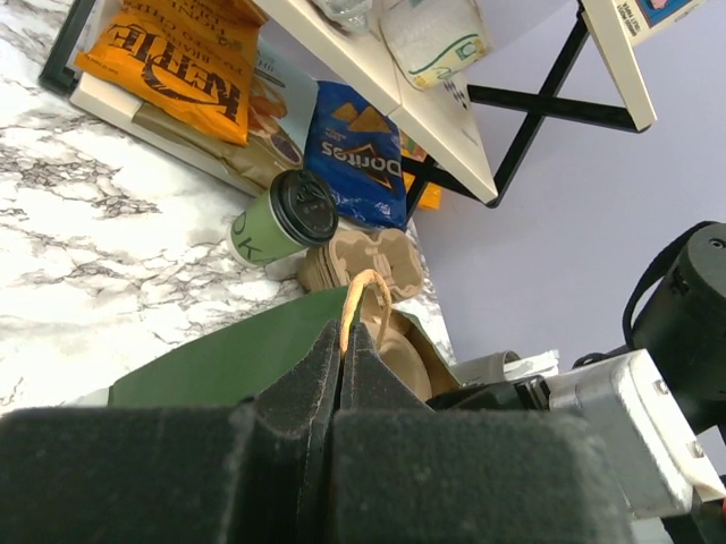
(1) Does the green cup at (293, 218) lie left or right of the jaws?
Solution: Left.
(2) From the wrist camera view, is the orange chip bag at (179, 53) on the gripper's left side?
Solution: Yes.
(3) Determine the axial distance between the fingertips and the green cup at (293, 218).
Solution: Approx. 255 millimetres.
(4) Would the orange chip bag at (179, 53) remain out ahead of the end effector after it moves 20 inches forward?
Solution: No.
